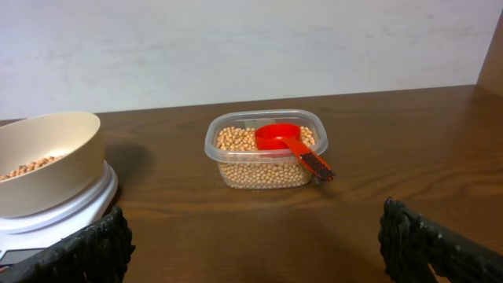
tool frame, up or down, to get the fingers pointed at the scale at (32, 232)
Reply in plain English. In the end effector's frame, the vertical direction toward the scale at (32, 232) is down.
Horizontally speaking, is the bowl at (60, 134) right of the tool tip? No.
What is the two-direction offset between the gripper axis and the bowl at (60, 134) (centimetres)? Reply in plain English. The in-plane displacement from the gripper axis to the bowl at (60, 134) amounts to 28.1 cm to the left and 7.6 cm down.
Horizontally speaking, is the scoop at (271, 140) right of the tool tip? Yes.
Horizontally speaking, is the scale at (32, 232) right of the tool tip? No.
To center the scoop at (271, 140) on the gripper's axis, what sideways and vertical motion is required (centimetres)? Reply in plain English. The in-plane displacement from the gripper axis to the scoop at (271, 140) amounts to 2.7 cm to the right and 6.3 cm down.
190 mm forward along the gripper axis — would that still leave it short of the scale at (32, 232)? No.
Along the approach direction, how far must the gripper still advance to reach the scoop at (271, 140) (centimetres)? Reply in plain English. Moving straight along its axis, the tool tip reaches the level of the scoop at (271, 140) after 22.2 cm.
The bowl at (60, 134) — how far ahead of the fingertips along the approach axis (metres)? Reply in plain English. Counting only the direction the gripper points, the bowl at (60, 134) is ahead of the jaw tips by 0.270 m.
